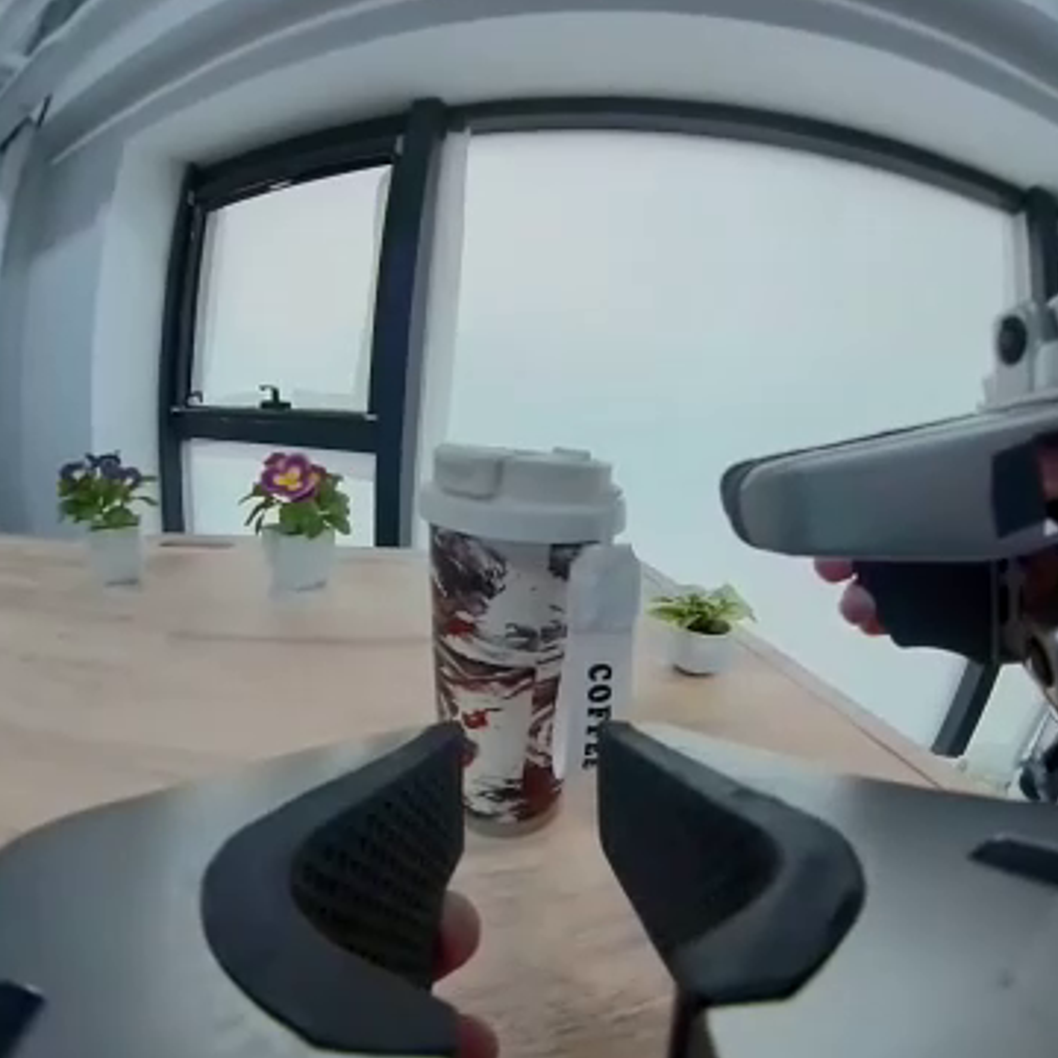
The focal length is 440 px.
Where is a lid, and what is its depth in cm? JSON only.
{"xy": [486, 492], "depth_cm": 15.1}
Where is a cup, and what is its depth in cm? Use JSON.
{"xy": [530, 580], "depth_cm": 15.4}
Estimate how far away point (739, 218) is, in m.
0.88
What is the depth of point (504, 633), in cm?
15.9
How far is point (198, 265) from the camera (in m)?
1.19
